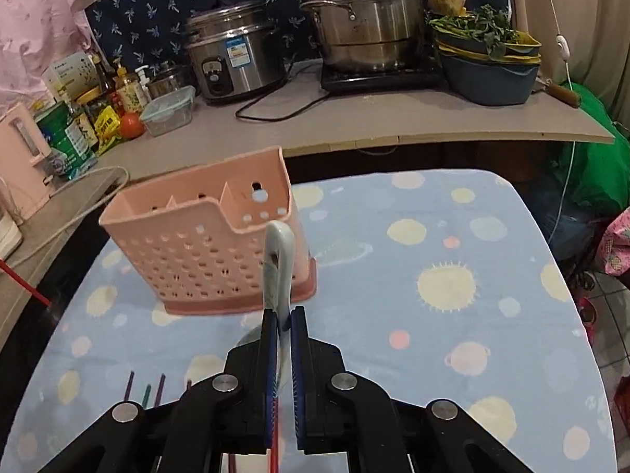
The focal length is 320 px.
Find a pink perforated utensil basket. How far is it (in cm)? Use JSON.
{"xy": [199, 249], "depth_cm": 28.5}
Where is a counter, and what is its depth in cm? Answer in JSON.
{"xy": [386, 123], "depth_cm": 52.1}
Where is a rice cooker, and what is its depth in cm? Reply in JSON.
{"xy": [230, 50], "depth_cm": 68.2}
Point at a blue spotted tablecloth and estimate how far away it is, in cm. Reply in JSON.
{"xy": [465, 306], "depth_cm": 27.1}
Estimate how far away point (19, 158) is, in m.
0.533
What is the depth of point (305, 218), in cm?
43.1
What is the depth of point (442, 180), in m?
0.419
